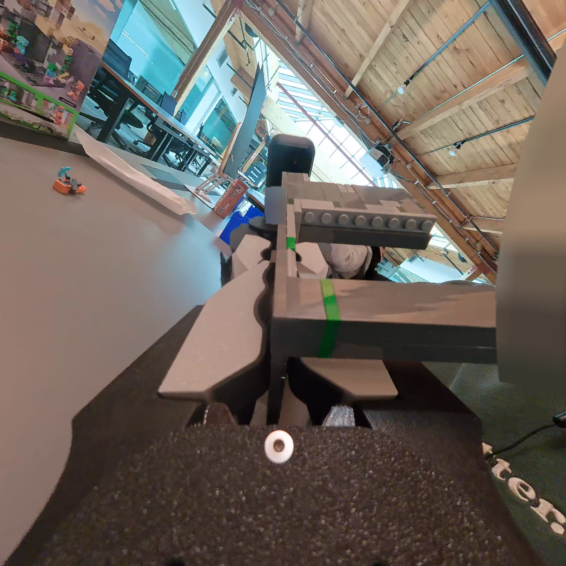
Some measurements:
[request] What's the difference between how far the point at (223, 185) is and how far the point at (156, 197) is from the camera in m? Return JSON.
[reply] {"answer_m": 2.11}
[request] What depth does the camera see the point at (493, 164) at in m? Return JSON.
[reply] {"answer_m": 3.58}
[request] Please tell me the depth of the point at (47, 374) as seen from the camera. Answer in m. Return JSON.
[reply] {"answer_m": 0.16}
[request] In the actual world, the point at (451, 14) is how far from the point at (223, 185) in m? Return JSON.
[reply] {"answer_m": 2.94}
